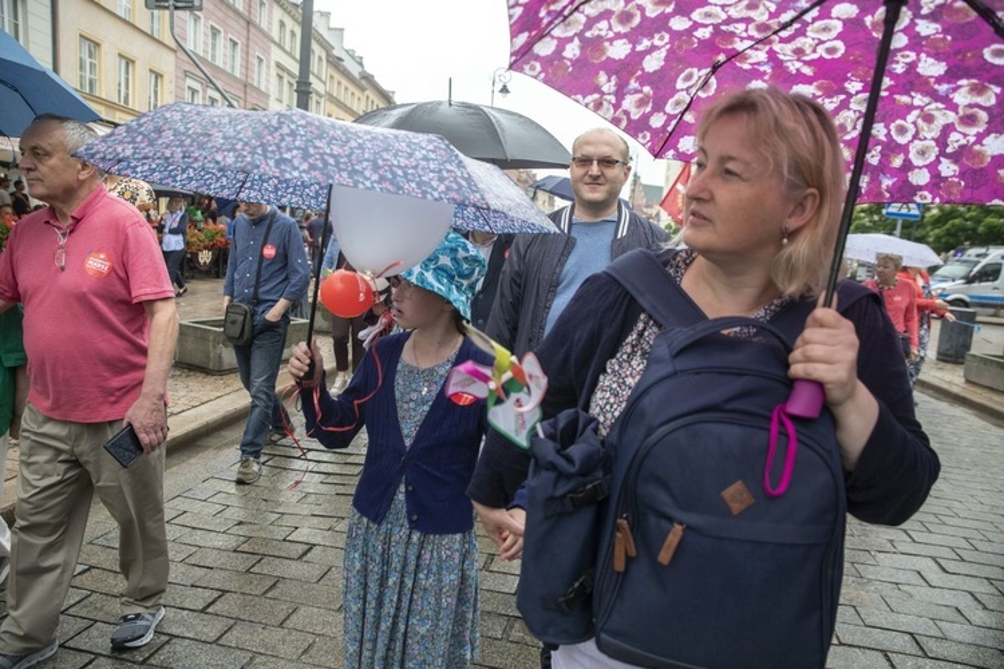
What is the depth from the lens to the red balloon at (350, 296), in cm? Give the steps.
Opposite edges: (319, 293), (375, 293)
True span parallel to the image plane ≈ 16.3 cm
Span in pixels = 375 − 319 = 56 px
Focal length ≈ 750 px
Distance from the camera = focal length × true span ÷ span in pixels = 750 × 16.3 ÷ 56 = 218.3 cm
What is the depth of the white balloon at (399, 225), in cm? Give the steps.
Opposite edges: (330, 219), (452, 219)
True span parallel to the image plane ≈ 37.0 cm
Span in pixels = 452 − 330 = 122 px
Distance from the camera = focal length × true span ÷ span in pixels = 750 × 37.0 ÷ 122 = 227.5 cm
